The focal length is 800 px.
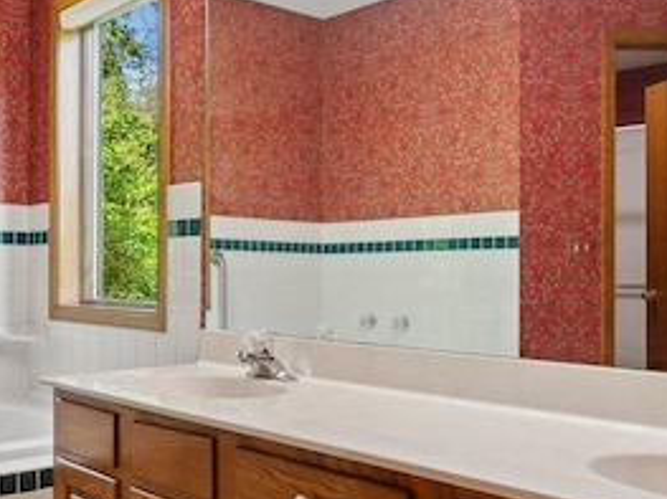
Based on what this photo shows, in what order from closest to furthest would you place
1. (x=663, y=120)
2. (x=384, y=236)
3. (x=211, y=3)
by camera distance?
(x=663, y=120) < (x=384, y=236) < (x=211, y=3)

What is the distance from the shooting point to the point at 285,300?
90.9 inches

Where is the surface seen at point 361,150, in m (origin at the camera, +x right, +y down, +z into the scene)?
(0.06, -0.25, 2.14)

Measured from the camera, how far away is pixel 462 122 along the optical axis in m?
1.96

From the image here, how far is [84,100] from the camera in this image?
3237 millimetres

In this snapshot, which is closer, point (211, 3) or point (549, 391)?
point (549, 391)

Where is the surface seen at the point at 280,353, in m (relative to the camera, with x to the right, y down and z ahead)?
(-0.16, 0.30, 2.28)

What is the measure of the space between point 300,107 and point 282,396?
0.82m

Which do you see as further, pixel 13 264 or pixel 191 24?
pixel 13 264

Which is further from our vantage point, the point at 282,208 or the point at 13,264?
the point at 13,264

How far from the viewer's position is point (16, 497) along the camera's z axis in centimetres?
220

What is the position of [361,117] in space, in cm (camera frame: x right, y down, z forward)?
(6, -34, 214)

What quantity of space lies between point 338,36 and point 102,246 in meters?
1.48

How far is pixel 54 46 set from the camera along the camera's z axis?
3.19 m

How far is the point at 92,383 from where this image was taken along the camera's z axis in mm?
1997

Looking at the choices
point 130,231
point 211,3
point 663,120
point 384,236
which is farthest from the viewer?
point 130,231

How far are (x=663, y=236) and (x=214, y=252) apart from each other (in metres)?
1.24

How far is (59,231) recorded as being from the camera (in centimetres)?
312

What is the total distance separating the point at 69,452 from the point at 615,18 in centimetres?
160

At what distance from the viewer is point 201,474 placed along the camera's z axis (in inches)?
65.0

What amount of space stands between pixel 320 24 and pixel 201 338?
988 mm

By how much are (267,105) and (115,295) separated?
1.18 m

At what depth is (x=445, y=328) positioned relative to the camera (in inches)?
77.3
